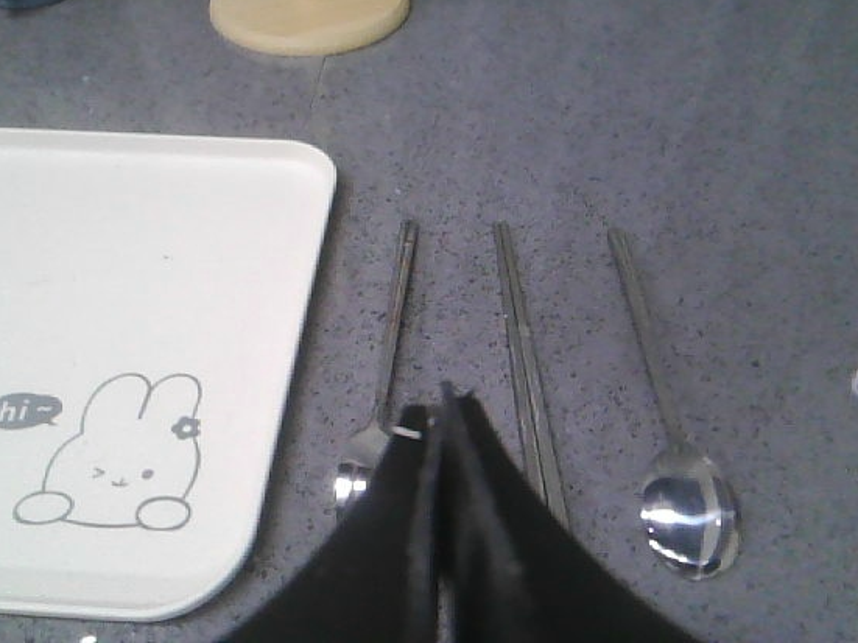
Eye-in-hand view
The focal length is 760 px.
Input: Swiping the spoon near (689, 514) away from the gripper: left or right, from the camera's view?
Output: Right.
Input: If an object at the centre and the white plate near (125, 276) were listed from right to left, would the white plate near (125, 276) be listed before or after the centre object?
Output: After.
